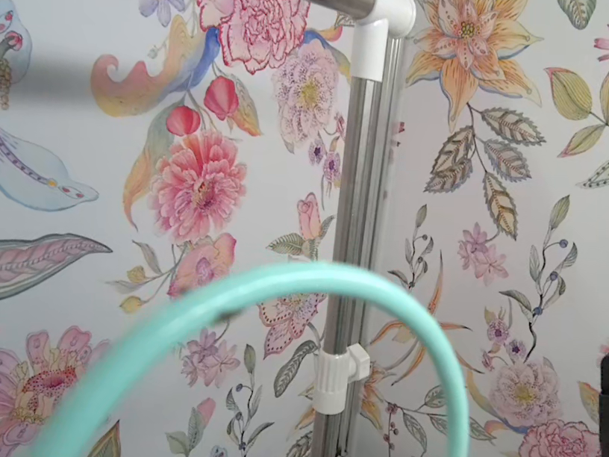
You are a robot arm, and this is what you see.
the spot at pixel x=589, y=122 or the spot at pixel x=409, y=433 farther away: the spot at pixel x=409, y=433
farther one between the spot at pixel x=215, y=68 and the spot at pixel x=481, y=134: the spot at pixel x=481, y=134
closer to viewer the spot at pixel x=32, y=218 vs the spot at pixel x=586, y=370: the spot at pixel x=32, y=218
the spot at pixel x=4, y=73 depth: 48 centimetres
the spot at pixel x=409, y=433 → the spot at pixel x=215, y=68 length: 64 centimetres
